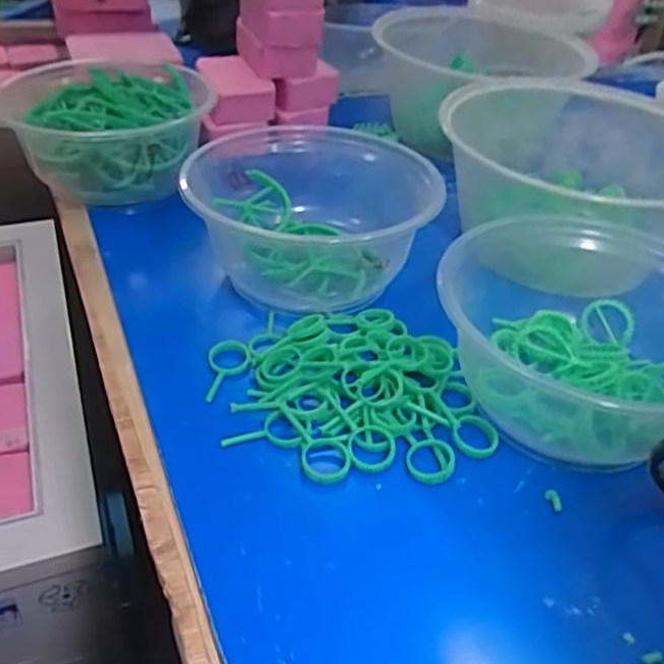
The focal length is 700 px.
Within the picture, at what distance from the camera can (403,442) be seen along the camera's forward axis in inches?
11.84

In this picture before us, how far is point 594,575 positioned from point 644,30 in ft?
2.256

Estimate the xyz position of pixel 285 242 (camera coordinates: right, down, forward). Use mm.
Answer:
(-25, -48, 372)

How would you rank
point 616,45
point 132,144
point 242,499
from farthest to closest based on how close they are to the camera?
point 616,45, point 132,144, point 242,499

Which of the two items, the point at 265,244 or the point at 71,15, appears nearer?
the point at 265,244

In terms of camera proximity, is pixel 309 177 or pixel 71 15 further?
pixel 71 15

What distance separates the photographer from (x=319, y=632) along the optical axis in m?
0.237

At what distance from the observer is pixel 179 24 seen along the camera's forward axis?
0.740 meters

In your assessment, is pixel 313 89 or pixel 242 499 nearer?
pixel 242 499

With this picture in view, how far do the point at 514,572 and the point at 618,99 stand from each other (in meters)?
0.334

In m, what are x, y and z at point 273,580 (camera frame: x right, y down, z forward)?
(-0.020, 0.087, 0.250)

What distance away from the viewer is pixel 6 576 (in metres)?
0.420

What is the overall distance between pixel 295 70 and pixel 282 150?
0.441 ft

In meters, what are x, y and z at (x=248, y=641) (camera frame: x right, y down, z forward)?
(-0.027, 0.101, 0.233)

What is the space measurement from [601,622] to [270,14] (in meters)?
0.411

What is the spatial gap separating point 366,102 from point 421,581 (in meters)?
0.443

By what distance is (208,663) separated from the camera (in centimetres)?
23.1

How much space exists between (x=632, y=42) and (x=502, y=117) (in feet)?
1.350

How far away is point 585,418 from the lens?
11.79 inches

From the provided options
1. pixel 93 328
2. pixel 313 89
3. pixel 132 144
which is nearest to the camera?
pixel 93 328

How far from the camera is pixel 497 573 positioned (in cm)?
25.9

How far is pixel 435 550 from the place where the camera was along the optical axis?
26.5cm

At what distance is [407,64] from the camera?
482mm
